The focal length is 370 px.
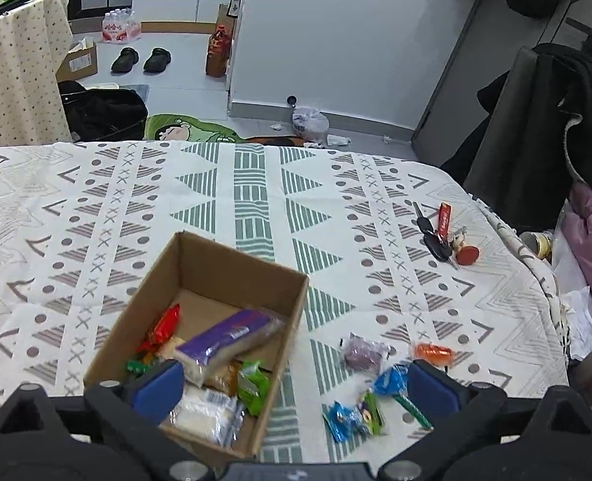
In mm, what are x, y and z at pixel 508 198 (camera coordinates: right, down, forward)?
(468, -104, 712)

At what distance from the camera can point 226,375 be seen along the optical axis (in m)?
0.352

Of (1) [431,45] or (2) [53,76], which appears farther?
(1) [431,45]

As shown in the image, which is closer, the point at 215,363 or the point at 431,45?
the point at 215,363

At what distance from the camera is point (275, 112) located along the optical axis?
159.8 cm

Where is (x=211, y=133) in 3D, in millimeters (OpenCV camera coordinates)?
(-346, -445, 1445)

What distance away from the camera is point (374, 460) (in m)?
0.339

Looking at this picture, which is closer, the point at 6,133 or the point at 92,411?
the point at 92,411

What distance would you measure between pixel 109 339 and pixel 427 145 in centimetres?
165.9

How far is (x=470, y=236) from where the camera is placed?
2.015 feet

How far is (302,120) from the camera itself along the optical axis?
1.523m

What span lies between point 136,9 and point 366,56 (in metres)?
1.768

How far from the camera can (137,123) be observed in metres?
1.069

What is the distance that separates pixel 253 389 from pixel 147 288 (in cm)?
14.3

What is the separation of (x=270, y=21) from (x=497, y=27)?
923 mm

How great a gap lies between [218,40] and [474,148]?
4.707 ft

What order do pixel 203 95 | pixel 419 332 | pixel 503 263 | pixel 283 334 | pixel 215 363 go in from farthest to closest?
pixel 203 95
pixel 503 263
pixel 419 332
pixel 283 334
pixel 215 363

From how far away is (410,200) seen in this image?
65.8cm

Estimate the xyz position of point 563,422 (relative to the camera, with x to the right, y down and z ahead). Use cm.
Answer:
(6.9, 4.4, 6.6)

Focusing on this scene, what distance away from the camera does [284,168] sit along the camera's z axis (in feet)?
2.122

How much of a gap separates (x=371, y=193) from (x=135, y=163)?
422 mm

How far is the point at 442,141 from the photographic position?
1520 millimetres

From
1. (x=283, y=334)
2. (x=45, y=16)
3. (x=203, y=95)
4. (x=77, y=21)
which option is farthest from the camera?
(x=77, y=21)
